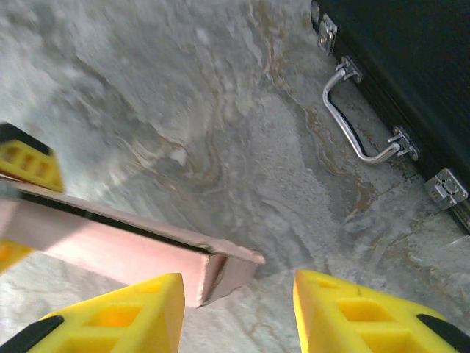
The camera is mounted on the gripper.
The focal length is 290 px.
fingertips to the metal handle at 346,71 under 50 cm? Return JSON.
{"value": true}

